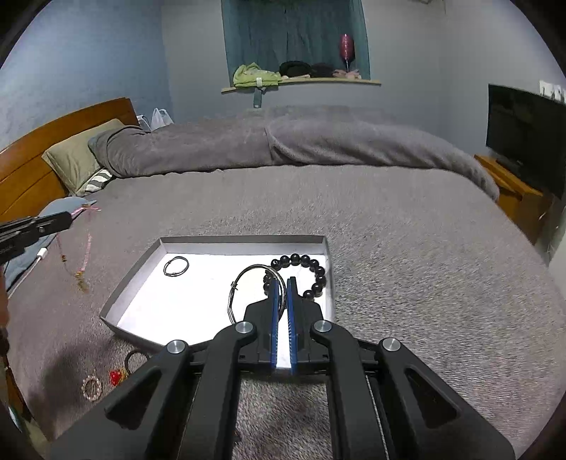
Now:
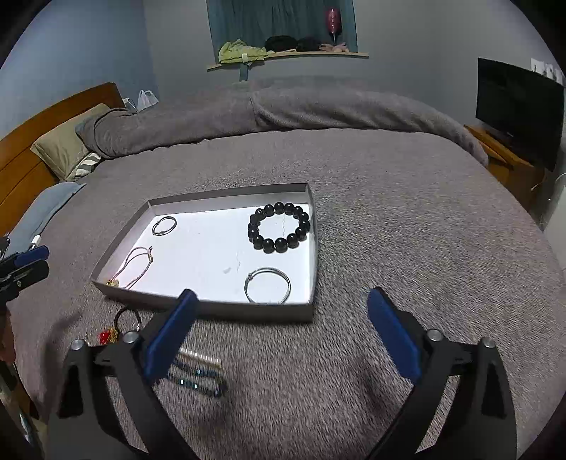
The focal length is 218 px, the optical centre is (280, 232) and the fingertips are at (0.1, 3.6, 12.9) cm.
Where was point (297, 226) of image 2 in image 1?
[314, 281]
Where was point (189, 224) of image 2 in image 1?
[201, 267]
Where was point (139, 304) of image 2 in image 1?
[149, 349]
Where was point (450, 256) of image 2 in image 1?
[461, 312]
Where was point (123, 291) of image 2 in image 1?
[134, 336]
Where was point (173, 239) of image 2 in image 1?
[185, 282]
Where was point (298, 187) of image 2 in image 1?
[315, 238]
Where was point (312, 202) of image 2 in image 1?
[329, 255]
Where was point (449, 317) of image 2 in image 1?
[454, 375]
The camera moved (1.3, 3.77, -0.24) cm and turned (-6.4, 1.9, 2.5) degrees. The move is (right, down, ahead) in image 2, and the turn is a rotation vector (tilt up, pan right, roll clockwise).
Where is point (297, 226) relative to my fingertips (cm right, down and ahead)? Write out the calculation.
In image 1: (314, 281)
Lens distortion: small
Corrected for the turn = (314, 281) rotated by (6.4, -1.9, -2.5) degrees = (308, 254)
Shift in y = 254 - 226 = 28 px
Pixels from centre = 254 - 232 = 22 px
Depth = (focal length · move down - pixels from centre · move ahead) / shift = (218 · 3.77 - 22 · (-0.24)) / 28 = (821.86 - (-5.28)) / 28 = 827.14 / 28 = 29.5 cm
Right of the camera = (x - centre x) · depth / focal length = (297 - 280) · 29.5 / 218 = 2.3 cm
Down from the camera = (y - centre y) · depth / focal length = (226 - 232) · 29.5 / 218 = -0.8 cm
Offset = (right, down, depth) - fingertips = (2.3, -0.8, 29.5) - (0.1, 3.6, 12.9) = (2.2, -4.4, 16.6) cm
Between the fingers? no
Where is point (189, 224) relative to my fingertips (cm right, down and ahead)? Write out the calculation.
In image 1: (201, 267)
Lens distortion: too large to triangulate
Estimated depth ≈ 32.9 cm
Right of the camera ≈ -14.7 cm
Down from the camera ≈ -1.3 cm
Offset = (right, down, depth) - fingertips = (-14.7, -1.3, 32.9) - (0.1, 3.6, 12.9) = (-14.8, -4.9, 20.0) cm
Between the fingers? no
